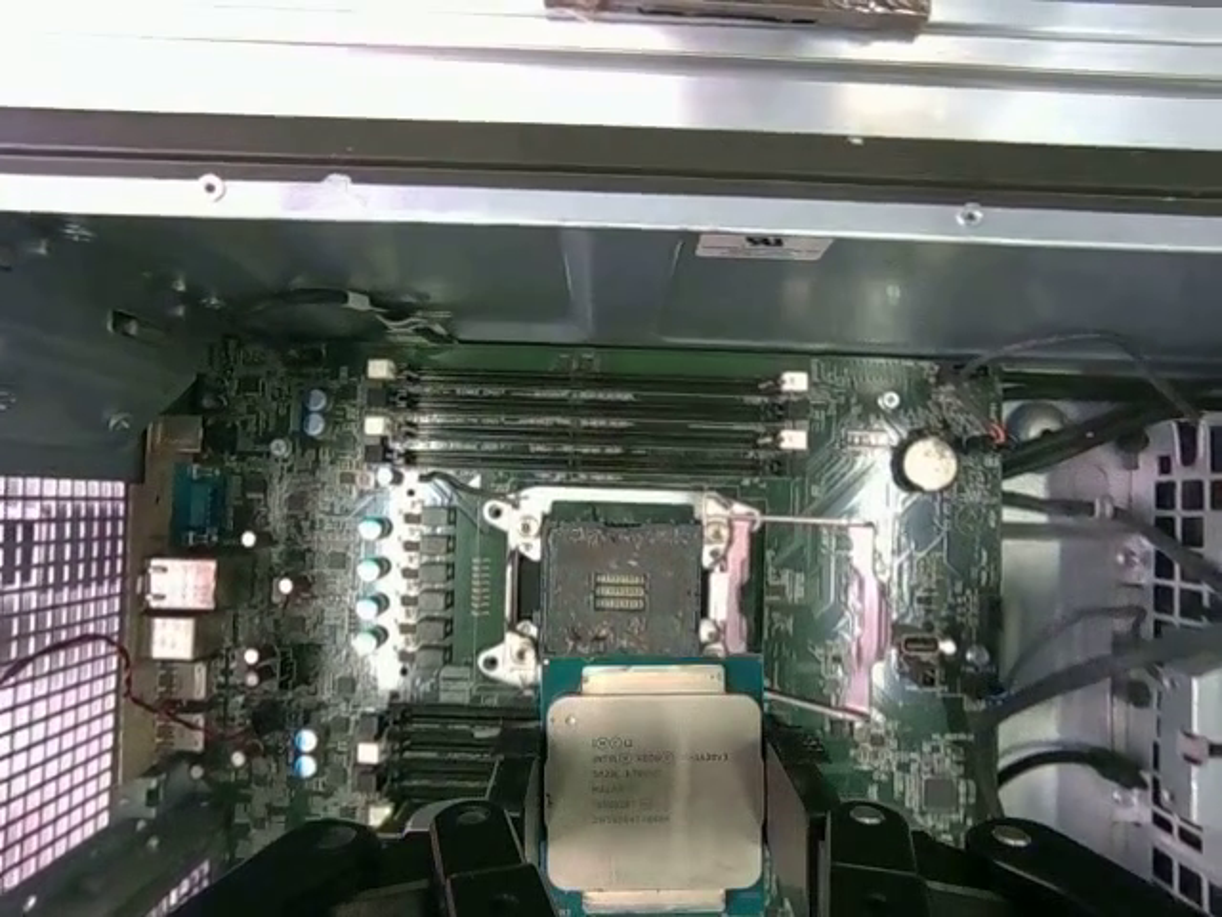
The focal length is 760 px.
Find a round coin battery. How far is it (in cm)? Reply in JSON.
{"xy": [925, 461], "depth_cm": 28.0}
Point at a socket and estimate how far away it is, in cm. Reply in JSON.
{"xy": [623, 583], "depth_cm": 28.0}
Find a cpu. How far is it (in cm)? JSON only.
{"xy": [655, 776], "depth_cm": 15.0}
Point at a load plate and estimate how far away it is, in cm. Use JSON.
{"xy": [869, 621], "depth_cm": 28.2}
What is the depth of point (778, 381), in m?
0.273
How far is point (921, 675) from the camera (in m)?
0.282
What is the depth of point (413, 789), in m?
0.274
